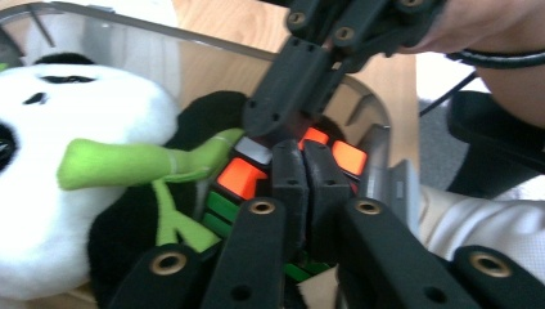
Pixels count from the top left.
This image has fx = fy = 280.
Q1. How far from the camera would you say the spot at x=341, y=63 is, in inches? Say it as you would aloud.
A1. Four inches

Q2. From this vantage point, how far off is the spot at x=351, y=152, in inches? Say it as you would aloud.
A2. Five inches

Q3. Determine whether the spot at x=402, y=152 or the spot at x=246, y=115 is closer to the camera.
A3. The spot at x=246, y=115

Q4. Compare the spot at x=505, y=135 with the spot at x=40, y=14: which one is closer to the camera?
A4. The spot at x=40, y=14

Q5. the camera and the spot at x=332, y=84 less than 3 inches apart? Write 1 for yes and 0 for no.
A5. 0

